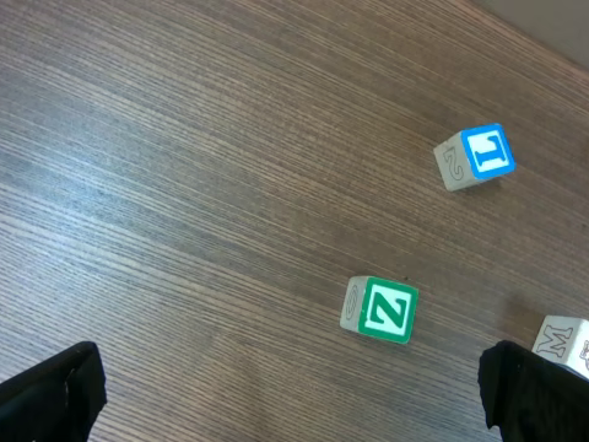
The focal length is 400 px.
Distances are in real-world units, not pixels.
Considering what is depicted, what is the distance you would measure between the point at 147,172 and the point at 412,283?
0.567ft

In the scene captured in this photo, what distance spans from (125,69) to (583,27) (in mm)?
343

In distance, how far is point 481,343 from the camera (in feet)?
0.814

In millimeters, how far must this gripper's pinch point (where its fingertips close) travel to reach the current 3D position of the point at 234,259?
140

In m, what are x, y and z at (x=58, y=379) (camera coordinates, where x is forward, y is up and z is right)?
(0.079, -0.032, -0.047)

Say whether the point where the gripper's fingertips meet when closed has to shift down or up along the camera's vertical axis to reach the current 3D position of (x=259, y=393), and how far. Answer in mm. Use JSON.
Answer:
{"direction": "down", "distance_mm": 61}

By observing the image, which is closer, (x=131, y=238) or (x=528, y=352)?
(x=528, y=352)

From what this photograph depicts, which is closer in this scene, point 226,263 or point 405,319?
point 405,319

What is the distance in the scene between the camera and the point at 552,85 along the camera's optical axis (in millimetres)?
295

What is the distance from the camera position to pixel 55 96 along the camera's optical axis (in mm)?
230

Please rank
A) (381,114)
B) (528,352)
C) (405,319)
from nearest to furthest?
(528,352) → (405,319) → (381,114)

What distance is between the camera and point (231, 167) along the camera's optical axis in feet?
0.787

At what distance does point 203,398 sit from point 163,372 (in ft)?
0.083

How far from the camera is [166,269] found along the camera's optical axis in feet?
0.731

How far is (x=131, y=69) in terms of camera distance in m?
0.240

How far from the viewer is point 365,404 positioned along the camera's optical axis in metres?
0.229

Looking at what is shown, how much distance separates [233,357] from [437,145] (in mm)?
188

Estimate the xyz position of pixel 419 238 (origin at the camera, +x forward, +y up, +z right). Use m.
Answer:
(0.254, -0.011, 0.080)

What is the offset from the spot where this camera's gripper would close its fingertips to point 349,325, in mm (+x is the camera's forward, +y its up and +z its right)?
(126, -24, 30)

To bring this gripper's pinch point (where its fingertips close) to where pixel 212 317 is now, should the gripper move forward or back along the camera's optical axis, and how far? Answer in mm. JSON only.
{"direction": "forward", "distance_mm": 128}

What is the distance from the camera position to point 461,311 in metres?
0.250

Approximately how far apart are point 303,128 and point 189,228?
0.310 ft

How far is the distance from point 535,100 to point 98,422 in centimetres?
34.9

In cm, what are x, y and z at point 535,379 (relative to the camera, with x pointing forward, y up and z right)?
(7.8, -3.2, 4.8)

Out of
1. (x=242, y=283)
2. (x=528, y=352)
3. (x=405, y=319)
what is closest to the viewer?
(x=528, y=352)

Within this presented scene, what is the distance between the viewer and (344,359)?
23.1 centimetres

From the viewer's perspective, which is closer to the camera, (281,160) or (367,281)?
(367,281)
